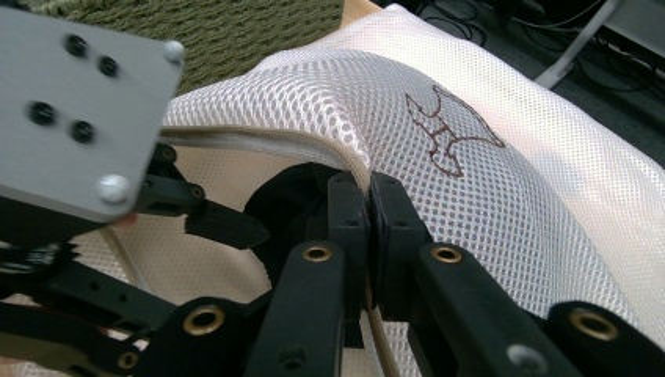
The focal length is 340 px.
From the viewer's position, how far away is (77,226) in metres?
0.097

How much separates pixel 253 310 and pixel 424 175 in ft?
0.389

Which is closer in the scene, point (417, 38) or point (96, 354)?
point (96, 354)

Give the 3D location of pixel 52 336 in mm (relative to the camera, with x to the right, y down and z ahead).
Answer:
(-84, 45, 102)

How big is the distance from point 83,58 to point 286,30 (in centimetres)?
27.8

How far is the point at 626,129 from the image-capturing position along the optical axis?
1266 mm

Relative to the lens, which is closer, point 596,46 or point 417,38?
point 417,38

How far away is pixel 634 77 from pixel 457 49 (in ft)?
5.213

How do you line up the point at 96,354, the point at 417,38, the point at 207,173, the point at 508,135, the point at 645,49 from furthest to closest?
the point at 645,49
the point at 417,38
the point at 508,135
the point at 207,173
the point at 96,354

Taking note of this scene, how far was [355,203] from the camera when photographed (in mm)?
92

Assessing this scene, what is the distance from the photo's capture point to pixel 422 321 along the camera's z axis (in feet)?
0.242

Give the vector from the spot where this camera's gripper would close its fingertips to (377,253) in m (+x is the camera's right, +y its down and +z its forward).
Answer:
(0.002, 0.010, -0.027)

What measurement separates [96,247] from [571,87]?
65.09 inches

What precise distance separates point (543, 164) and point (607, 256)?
9.1cm

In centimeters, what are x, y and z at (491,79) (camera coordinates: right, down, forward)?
(16.4, -11.2, 34.9)

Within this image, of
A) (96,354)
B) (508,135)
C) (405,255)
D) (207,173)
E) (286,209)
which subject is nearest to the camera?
(405,255)

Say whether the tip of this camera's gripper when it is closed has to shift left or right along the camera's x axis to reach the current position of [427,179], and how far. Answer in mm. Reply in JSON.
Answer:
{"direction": "right", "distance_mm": 36}

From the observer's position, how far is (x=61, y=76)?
0.276 ft

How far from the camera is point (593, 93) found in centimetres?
135.0

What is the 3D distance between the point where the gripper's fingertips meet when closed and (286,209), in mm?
132

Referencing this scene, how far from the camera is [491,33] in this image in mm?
1518

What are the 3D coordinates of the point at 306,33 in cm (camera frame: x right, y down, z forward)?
(-2.7, -16.4, 36.2)

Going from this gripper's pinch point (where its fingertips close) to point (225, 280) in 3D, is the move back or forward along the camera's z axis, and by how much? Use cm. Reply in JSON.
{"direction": "forward", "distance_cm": 12.1}

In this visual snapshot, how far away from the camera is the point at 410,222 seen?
8.1 centimetres

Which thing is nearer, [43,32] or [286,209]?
[43,32]

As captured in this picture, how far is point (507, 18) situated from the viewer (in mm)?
1520

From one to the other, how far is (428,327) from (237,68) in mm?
308
